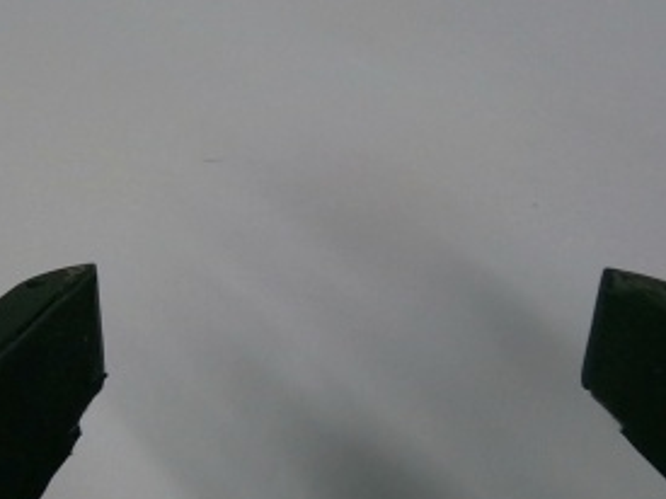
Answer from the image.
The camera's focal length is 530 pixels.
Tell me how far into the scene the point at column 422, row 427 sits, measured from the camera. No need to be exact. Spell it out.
One hundred fifty-one millimetres.
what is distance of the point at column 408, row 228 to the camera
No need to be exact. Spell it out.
One hundred eighty-seven millimetres.
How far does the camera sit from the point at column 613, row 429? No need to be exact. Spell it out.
One hundred fifty millimetres.
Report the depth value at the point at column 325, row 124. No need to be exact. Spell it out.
Two hundred fourteen millimetres.
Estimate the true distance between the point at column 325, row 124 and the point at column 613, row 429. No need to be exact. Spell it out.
One hundred forty-three millimetres.
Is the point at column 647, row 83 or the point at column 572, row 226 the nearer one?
The point at column 572, row 226.
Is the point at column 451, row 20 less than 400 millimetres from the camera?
Yep.
